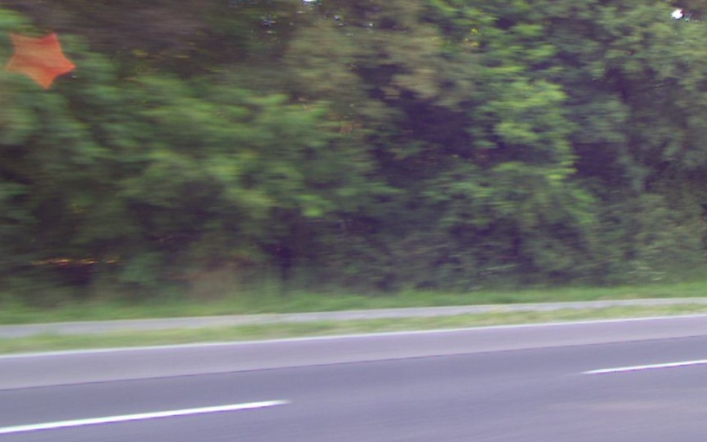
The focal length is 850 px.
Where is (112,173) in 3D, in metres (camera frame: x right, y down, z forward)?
(-3.72, -0.72, 14.41)

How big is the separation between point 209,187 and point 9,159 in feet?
10.3

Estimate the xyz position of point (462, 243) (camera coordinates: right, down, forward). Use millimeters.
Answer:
(2216, 428, 17121)

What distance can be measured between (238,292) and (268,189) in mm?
1910

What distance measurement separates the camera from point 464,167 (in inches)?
653

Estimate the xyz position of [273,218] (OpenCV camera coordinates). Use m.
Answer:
(-1.32, -0.04, 15.41)

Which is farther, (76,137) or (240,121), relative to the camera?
(240,121)

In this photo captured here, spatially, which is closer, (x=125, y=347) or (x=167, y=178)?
(x=125, y=347)

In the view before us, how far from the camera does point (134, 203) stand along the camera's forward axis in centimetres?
1530

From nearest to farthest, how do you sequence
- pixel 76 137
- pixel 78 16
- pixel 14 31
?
pixel 14 31
pixel 76 137
pixel 78 16

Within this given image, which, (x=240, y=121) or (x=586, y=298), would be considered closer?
(x=586, y=298)

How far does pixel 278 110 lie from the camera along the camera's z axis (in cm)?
1597

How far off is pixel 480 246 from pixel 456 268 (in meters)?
0.74

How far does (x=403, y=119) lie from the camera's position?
19315mm

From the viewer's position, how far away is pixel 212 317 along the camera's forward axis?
11176 millimetres

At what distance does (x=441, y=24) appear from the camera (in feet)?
56.2

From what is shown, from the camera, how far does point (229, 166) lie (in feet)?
45.9

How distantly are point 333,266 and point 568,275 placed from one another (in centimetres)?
519

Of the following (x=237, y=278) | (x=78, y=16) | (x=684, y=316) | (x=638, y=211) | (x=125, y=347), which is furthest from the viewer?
(x=638, y=211)

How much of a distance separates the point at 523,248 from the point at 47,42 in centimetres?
942

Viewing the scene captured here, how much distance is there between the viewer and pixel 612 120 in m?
18.0

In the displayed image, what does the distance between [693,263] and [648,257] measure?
1.99 m

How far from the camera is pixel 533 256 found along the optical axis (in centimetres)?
1760
